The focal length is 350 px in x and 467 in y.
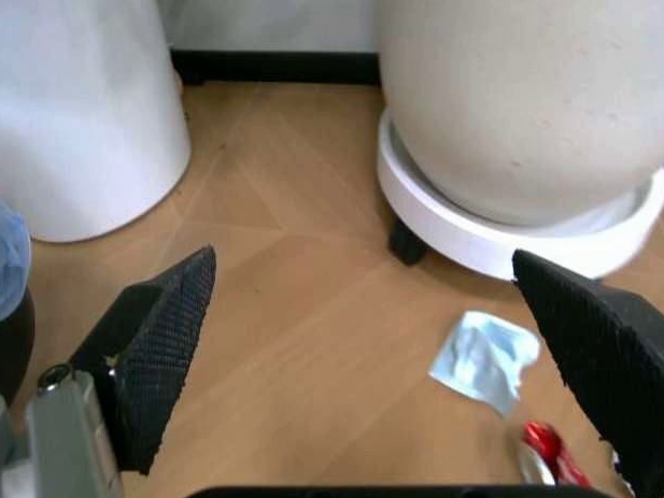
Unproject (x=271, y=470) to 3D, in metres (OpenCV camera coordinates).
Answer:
(-0.069, 0.190, 0.397)

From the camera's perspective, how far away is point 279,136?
793 millimetres

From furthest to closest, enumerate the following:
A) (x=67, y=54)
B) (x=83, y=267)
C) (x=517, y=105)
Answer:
(x=83, y=267) > (x=67, y=54) > (x=517, y=105)

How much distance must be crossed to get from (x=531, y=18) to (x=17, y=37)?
59.7 centimetres

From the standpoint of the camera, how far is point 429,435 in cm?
41.0

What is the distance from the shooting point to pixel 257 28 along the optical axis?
905 mm

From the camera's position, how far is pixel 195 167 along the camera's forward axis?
2.444 ft

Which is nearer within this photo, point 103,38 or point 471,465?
point 471,465

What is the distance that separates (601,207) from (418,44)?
270mm

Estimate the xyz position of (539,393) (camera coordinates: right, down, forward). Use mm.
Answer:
(255, 133, 429)

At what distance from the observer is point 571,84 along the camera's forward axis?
0.31m

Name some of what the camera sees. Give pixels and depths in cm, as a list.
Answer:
- light blue mask (486, 360): 42.6 cm
- red wrapper (545, 451): 34.8 cm

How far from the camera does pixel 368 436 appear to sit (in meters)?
0.41

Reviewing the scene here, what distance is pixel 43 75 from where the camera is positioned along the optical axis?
0.48m

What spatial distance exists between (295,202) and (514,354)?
40.4 centimetres

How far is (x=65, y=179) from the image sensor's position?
1.817 feet

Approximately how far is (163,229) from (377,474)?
0.49m
